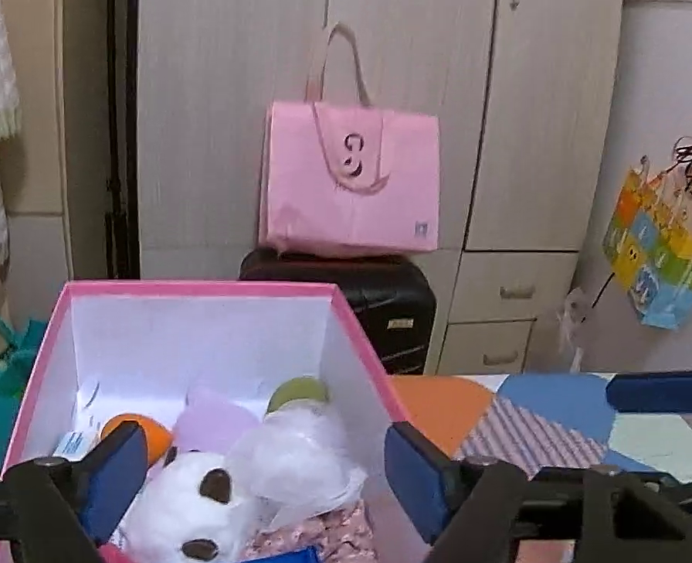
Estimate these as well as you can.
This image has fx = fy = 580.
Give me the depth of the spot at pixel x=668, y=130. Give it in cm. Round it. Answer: Approximately 106 cm
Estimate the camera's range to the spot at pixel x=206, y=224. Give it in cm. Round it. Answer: Approximately 111 cm
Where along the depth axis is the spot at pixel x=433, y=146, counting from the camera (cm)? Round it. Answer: Approximately 105 cm
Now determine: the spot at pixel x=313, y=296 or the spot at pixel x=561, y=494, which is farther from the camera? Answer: The spot at pixel x=313, y=296
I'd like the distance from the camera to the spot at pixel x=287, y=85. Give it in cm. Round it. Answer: Approximately 104 cm
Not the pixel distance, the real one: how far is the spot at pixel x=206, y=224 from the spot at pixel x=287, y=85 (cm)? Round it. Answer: Approximately 32 cm
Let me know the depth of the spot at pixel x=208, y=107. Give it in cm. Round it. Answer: Approximately 102 cm
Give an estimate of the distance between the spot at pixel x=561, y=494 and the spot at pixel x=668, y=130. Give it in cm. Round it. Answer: Approximately 123 cm
